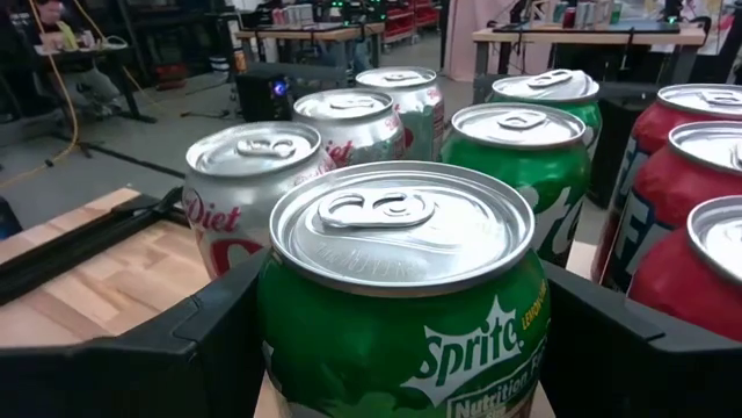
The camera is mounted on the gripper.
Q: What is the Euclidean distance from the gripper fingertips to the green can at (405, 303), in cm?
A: 4.5 centimeters
